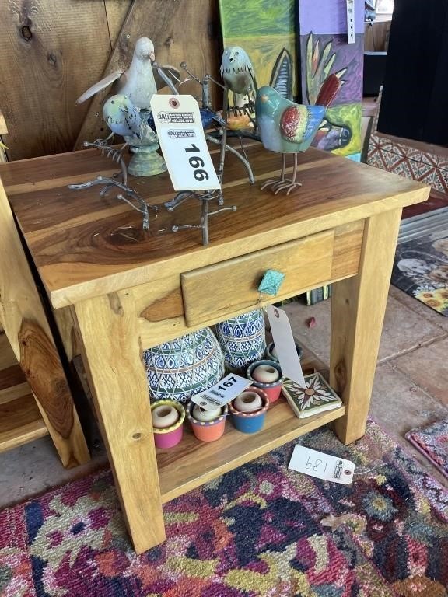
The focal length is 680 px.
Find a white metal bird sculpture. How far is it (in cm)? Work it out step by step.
Location: (134, 77)
Edges: (75, 102), (174, 67)
Size in the image = sqrt((174 - 75)**2 + (102 - 67)**2) = 105 px
True size ~ 16.1 cm
Depth = focal length * true size / size in the image = 680 * 16.1 / 105 = 104.3 cm
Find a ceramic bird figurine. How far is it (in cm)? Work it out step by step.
Location: (291, 126)
Edges: (263, 188), (330, 75)
Size in the image = sqrt((330 - 263)**2 + (188 - 75)**2) = 131 px
True size ~ 19.1 cm
Depth = focal length * true size / size in the image = 680 * 19.1 / 131 = 99.1 cm
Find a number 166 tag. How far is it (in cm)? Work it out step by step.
Location: (183, 142)
Edges: (167, 96), (200, 190)
Size in the image = sqrt((200 - 167)**2 + (190 - 96)**2) = 100 px
True size ~ 12.9 cm
Depth = focal length * true size / size in the image = 680 * 12.9 / 100 = 87.7 cm
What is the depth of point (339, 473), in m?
1.227
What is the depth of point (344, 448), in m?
1.282
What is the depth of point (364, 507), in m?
1.167
